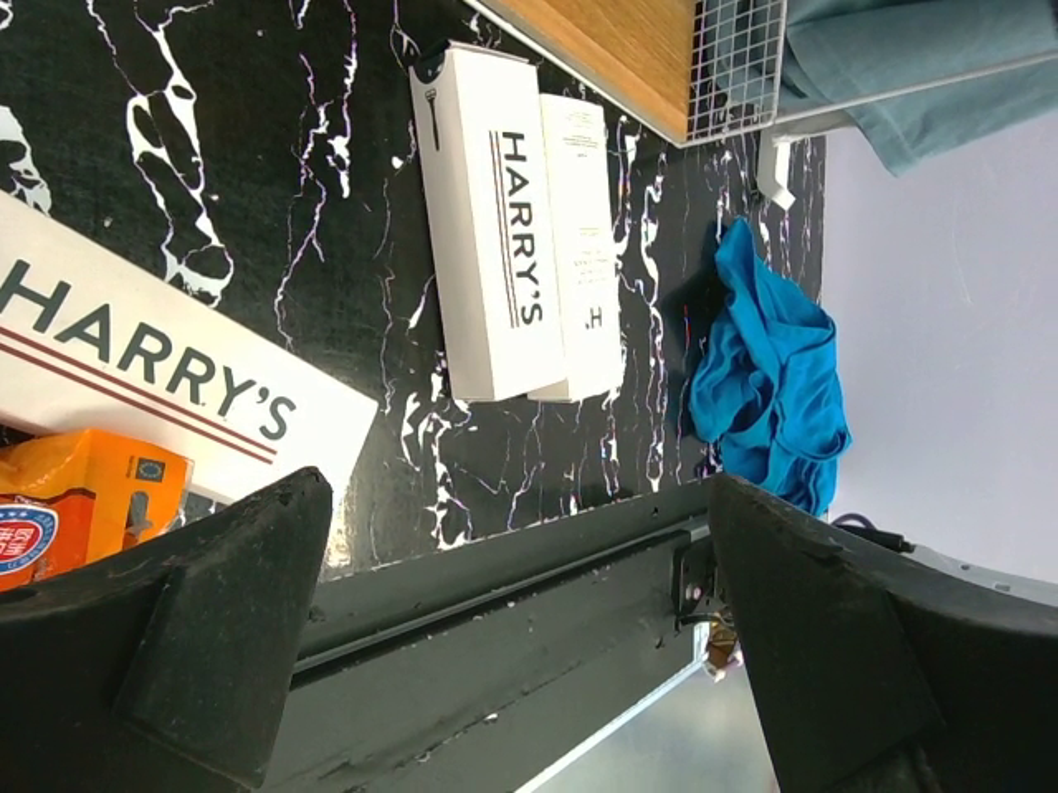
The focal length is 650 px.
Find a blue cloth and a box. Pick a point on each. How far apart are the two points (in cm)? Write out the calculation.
Blue cloth: at (766, 389), depth ~ 55.8 cm
Box: at (475, 98), depth ~ 29.8 cm
Offset across the image ~ 26.4 cm
Depth offset = 55.8 - 29.8 = 26.0 cm
Total distance = sqrt(offset across the image**2 + depth offset**2) = sqrt(26.4**2 + 26.0**2) = 37.1 cm
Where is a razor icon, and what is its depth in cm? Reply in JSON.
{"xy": [432, 94], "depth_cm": 30.0}
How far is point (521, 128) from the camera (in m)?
0.32
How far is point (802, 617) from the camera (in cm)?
10.1
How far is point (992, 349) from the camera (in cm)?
70.7
